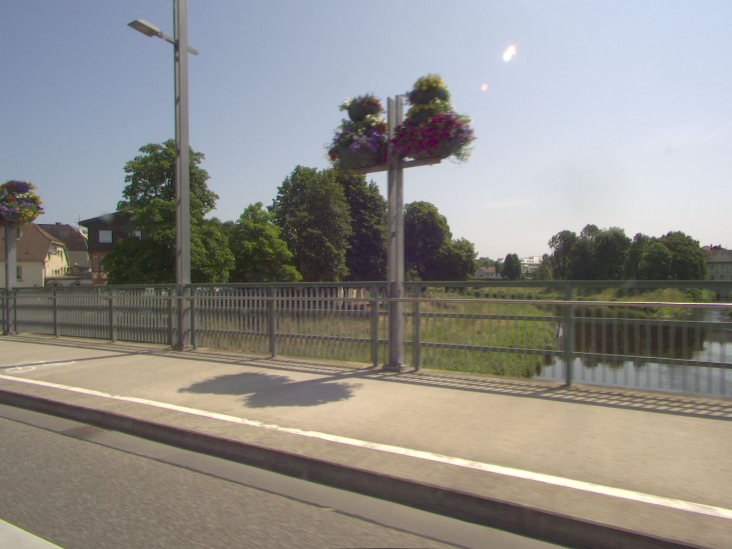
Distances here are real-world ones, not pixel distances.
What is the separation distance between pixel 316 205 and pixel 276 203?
4594 mm

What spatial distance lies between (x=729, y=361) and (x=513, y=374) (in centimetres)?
3083

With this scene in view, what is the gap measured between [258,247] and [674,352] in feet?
127

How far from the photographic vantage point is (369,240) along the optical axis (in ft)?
183

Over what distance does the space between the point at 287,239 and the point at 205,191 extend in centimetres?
1565

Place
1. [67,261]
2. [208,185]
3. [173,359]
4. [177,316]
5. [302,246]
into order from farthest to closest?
[67,261] > [302,246] > [208,185] > [177,316] > [173,359]

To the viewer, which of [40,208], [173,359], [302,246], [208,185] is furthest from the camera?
[302,246]

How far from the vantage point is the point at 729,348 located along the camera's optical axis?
15.4ft

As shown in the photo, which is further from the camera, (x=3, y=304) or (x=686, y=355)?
(x=3, y=304)

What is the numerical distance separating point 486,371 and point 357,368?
428 inches

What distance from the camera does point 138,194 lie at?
37150 mm

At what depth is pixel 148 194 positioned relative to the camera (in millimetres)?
37360

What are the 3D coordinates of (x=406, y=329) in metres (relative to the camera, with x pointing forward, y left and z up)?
(6.70, -0.61, -0.80)

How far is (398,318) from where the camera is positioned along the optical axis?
6.78m

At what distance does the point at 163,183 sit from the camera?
3409 centimetres

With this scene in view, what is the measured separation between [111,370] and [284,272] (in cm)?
3661

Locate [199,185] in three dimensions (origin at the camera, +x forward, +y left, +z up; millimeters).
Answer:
(35403, 12866, 6646)

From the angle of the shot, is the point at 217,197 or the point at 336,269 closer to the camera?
the point at 217,197

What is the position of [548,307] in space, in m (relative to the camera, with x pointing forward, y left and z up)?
(5.72, -2.37, -0.40)

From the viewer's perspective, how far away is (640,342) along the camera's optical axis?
5099 millimetres

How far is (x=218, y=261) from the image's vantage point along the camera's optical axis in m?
35.4

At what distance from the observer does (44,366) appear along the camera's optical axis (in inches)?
309
